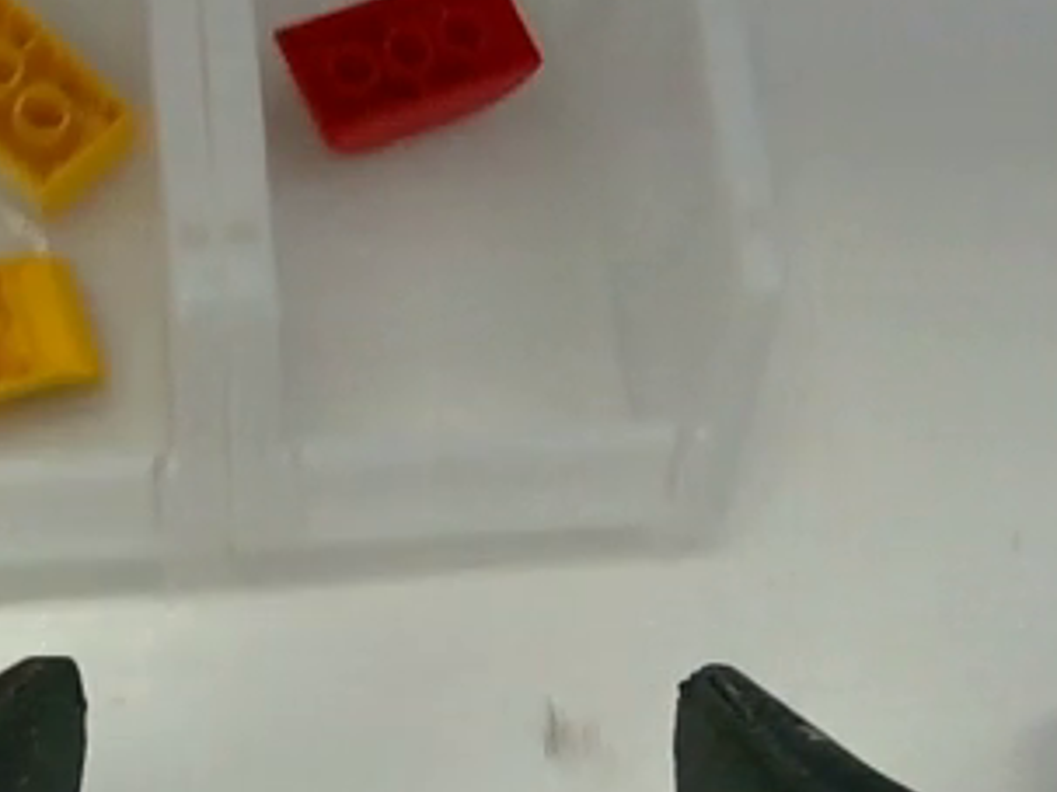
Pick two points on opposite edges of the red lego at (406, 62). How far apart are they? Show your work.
Physical span ≈ 6.0 cm
Endpoints: (302, 97), (521, 24)
Span in pixels = √((521 − 302)² + (97 − 24)²) = 231 px
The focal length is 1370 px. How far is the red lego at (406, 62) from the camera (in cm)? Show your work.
Depth = focal length × physical span ÷ span in pixels = 1370 × 6.0 ÷ 231 = 35.6 cm
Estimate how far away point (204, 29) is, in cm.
28.3
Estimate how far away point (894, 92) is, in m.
0.40
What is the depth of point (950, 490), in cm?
37.6
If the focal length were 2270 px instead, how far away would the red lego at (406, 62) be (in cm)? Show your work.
Depth = focal length × physical span ÷ span in pixels = 2270 × 6.0 ÷ 231 = 59.0 cm
